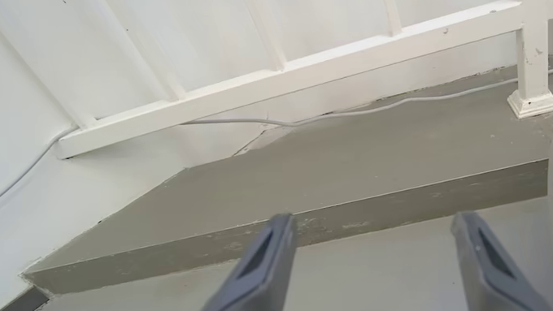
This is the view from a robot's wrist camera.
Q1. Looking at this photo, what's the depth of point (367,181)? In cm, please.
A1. around 62.1cm

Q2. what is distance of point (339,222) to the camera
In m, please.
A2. around 0.627m

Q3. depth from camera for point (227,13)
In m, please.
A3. around 0.865m

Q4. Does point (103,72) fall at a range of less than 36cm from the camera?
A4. no

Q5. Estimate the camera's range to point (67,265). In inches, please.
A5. around 31.9in

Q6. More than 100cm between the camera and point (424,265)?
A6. no

